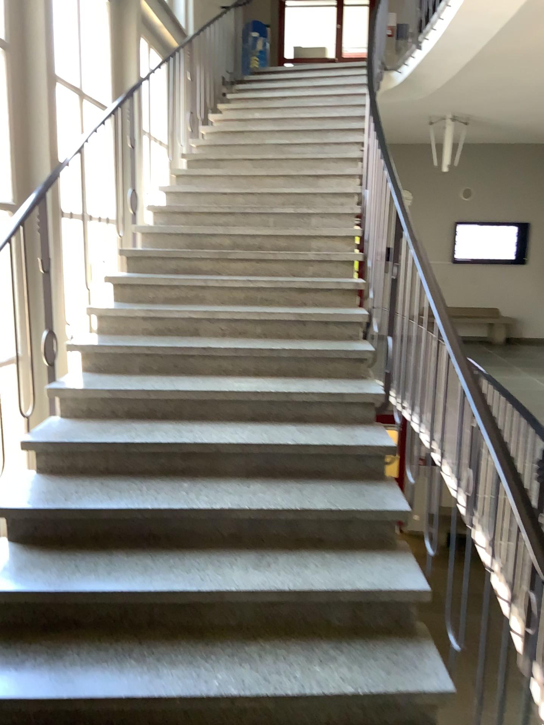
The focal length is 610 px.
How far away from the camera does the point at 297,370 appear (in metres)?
3.16

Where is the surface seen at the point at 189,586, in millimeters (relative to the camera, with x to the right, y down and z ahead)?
(-278, 795, 2076)

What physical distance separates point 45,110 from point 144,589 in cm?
269

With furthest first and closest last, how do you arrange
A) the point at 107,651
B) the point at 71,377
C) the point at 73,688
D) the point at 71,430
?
the point at 71,377
the point at 71,430
the point at 107,651
the point at 73,688

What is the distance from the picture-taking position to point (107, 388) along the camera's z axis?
3.01 m

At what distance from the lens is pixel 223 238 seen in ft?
14.2

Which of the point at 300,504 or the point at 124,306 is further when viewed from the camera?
the point at 124,306

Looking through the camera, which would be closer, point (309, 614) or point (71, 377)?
point (309, 614)

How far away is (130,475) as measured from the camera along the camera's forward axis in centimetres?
255

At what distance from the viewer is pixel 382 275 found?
3.63 metres

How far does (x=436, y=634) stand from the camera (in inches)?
78.1

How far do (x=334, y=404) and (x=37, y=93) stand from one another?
2.38m

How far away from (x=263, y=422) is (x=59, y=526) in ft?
3.22

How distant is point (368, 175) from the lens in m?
3.71

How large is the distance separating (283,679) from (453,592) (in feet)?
1.92

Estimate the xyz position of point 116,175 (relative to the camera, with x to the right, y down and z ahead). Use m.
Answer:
(-0.99, -1.14, 3.86)

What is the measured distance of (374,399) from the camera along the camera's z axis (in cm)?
299

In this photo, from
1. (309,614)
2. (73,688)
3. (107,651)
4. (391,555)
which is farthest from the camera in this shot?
(391,555)

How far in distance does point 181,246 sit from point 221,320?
97 cm

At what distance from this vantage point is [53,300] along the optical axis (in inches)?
128

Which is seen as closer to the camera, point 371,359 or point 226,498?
point 226,498

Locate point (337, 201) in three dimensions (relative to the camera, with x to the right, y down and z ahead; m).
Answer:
(0.51, -1.17, 4.63)

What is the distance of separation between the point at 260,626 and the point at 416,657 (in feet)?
1.73
